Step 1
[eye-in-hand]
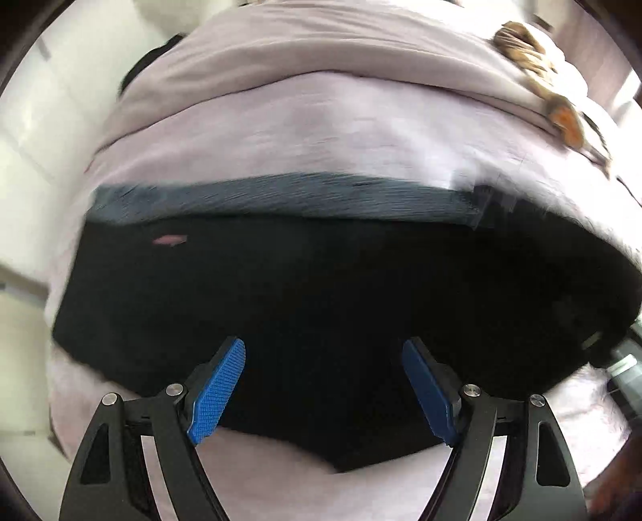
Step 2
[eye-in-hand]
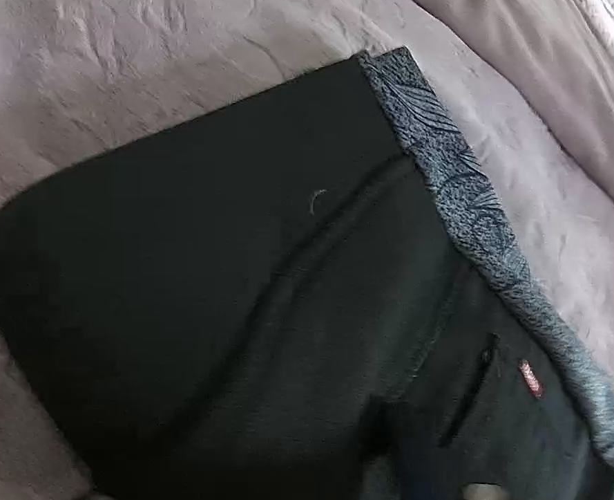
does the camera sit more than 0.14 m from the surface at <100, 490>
No
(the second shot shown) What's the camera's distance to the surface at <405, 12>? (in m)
0.238 m from the camera.
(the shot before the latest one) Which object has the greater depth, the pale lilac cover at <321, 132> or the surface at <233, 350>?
The pale lilac cover at <321, 132>.
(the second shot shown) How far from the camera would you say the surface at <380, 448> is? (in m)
About 0.117 m.
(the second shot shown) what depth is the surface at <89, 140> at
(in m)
Estimated at 0.116 m.
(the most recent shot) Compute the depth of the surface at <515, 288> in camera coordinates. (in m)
Looks like 0.175 m.
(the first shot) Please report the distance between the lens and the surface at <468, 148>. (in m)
0.226 m, roughly.
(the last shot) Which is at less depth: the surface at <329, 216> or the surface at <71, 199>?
The surface at <71, 199> is closest.
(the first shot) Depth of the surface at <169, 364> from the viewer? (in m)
Roughly 0.158 m.
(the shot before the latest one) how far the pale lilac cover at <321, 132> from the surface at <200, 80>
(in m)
Estimated: 0.216 m.
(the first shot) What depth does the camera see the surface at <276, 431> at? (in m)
It's roughly 0.148 m from the lens.
